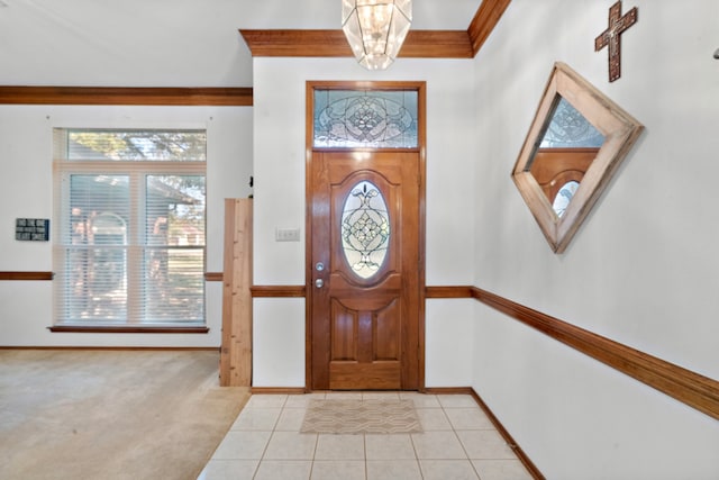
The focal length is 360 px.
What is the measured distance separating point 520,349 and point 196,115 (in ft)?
13.2

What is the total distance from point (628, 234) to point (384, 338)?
210 centimetres

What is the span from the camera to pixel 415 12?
8.77 ft

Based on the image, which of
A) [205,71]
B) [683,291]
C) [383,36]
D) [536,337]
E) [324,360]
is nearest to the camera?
[683,291]

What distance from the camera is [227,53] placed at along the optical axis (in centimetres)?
325

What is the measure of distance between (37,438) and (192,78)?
11.0ft

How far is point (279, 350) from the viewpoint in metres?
3.02

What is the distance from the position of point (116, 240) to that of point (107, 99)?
62.8 inches

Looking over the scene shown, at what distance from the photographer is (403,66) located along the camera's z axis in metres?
3.02

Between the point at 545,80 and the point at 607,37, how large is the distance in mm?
478

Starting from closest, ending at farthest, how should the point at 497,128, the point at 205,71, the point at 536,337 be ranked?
the point at 536,337 < the point at 497,128 < the point at 205,71

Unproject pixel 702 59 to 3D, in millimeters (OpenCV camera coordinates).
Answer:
(988, -521, 1025)

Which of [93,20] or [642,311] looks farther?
[93,20]

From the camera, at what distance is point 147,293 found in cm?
413

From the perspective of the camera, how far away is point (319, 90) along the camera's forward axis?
3.06 metres

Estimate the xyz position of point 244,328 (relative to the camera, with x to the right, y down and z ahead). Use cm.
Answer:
(-103, 79, 318)

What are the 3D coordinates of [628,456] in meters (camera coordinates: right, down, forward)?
(0.99, 0.80, 1.31)

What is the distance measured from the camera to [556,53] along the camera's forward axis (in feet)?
5.84

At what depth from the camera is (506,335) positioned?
7.76 ft

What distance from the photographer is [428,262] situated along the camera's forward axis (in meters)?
3.04

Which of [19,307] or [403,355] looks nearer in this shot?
[403,355]

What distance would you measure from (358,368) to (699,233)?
2.49 m

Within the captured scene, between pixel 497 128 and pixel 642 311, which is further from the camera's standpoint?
pixel 497 128
